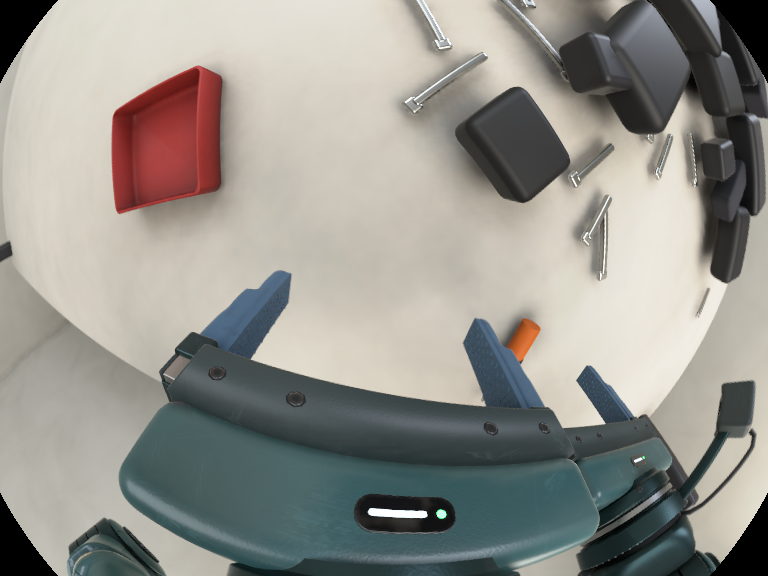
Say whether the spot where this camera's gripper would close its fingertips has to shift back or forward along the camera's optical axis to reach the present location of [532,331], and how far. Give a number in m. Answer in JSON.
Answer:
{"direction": "forward", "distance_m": 0.063}

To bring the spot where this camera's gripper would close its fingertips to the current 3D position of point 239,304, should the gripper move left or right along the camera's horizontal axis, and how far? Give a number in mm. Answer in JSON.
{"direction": "left", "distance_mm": 61}

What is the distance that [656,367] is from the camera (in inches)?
11.16

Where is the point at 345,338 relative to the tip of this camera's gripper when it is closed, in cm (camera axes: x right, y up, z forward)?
(-3.6, -3.5, 9.3)

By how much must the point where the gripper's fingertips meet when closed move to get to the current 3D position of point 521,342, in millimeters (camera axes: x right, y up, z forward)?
(132, -38, 70)

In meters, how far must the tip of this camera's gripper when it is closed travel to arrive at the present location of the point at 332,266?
0.082

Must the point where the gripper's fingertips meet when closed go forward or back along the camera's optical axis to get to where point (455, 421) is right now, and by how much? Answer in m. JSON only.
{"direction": "back", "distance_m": 0.092}

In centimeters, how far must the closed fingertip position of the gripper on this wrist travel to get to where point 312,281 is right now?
9.4

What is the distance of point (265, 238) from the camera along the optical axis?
205 mm

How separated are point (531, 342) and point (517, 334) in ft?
0.054

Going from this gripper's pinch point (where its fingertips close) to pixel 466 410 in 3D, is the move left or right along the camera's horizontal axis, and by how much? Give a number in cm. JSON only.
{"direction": "right", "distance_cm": 2.3}

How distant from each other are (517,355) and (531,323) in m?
0.034

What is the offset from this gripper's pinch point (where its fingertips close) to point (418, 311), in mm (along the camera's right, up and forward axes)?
(32, -8, 80)

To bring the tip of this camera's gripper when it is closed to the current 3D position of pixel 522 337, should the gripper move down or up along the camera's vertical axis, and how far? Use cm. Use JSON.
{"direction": "down", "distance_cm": 3.3}

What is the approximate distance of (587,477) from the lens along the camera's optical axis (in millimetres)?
69

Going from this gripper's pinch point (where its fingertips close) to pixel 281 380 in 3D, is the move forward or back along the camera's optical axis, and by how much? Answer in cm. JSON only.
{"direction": "back", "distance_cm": 9.4}

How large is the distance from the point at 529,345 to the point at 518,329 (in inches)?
0.77

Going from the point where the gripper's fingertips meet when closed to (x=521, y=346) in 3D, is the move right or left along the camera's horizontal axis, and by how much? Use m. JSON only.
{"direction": "right", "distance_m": 0.132}

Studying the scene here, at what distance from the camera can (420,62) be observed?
0.146 metres

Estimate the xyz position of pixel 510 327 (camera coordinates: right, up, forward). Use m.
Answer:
(0.126, -0.039, 0.239)
